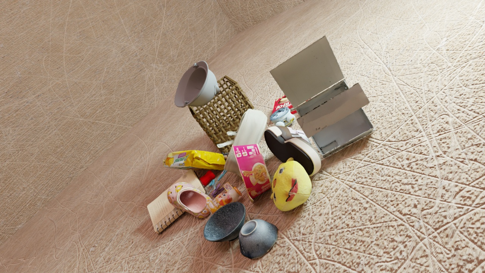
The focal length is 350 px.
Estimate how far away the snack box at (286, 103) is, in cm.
141.2
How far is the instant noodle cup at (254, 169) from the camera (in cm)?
103.8
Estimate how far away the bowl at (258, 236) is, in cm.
87.5
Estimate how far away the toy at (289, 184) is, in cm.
93.6
